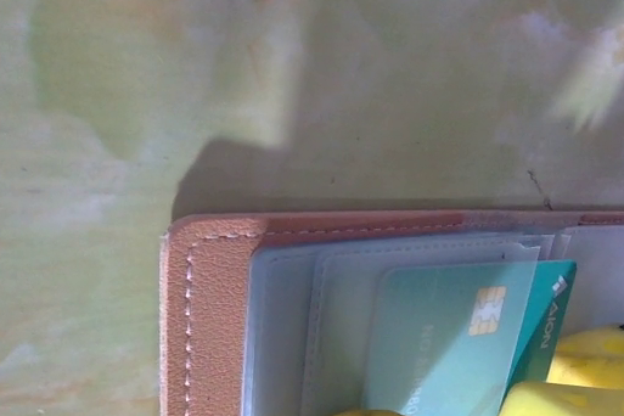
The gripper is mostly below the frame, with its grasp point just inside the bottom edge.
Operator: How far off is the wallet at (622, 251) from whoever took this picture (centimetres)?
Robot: It's 13.7 cm away.
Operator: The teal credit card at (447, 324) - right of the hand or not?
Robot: yep
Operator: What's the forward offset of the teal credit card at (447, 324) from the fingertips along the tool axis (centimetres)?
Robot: The teal credit card at (447, 324): 1.0 cm.
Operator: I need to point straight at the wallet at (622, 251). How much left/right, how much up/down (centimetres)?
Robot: Approximately 7.3 cm to the right and 0.7 cm up.
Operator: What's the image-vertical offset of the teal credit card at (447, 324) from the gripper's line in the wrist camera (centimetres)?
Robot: Nudge it 1.3 cm up.
